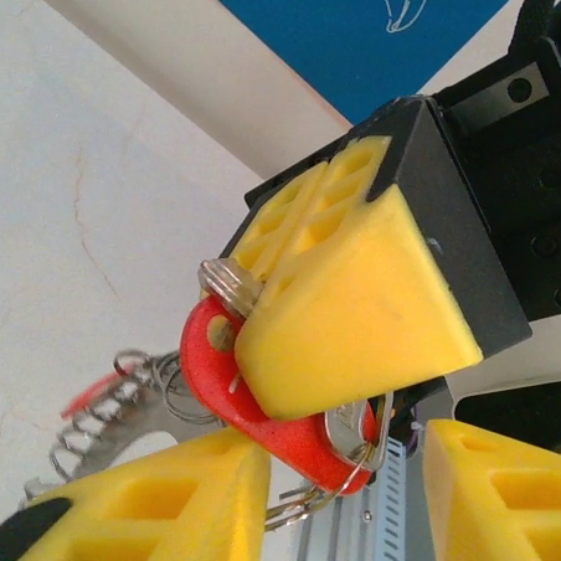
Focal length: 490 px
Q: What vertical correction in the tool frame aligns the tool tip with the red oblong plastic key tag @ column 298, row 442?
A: up by 0.01m
